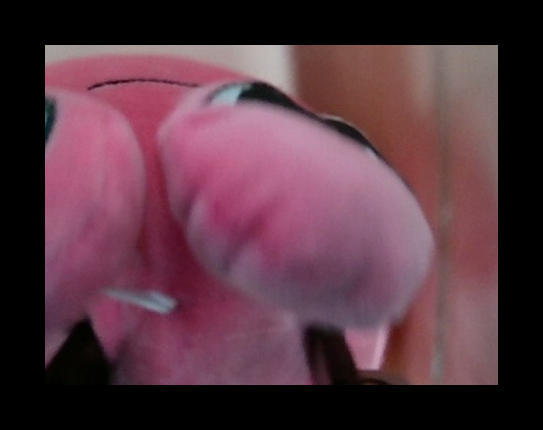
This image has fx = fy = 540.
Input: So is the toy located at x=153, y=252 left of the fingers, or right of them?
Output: left
